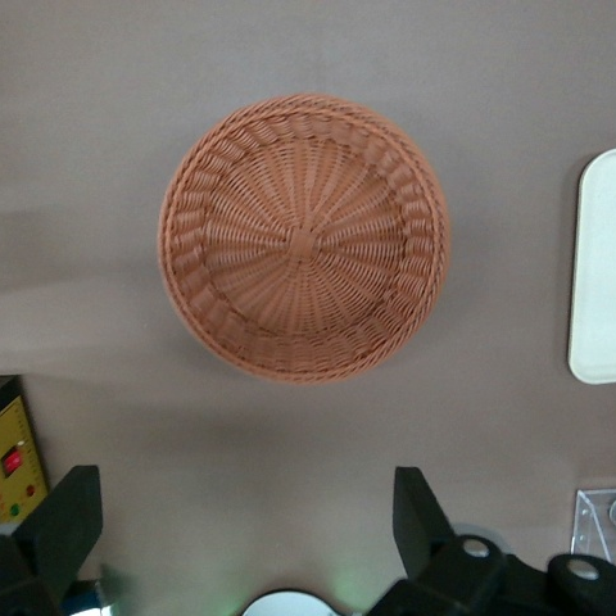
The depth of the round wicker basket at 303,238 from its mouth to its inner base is 0.05 m.
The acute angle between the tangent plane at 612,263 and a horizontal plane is 0 deg.
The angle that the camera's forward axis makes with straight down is 17 deg.
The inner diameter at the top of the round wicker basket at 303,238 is 0.27 m.
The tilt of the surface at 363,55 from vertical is 90 deg.
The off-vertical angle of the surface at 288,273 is 90 deg.
